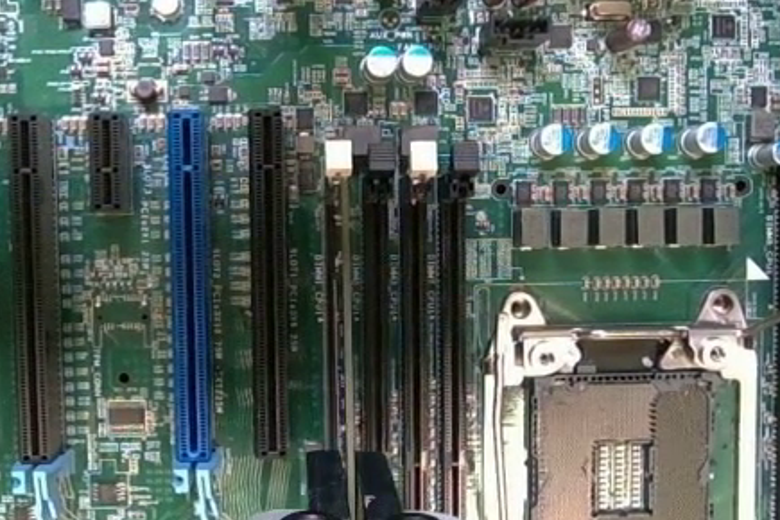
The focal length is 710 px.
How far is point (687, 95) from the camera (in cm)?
19.1
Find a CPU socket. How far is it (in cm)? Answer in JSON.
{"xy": [617, 463], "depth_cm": 19.2}
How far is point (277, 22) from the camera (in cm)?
18.8
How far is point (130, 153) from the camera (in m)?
0.187
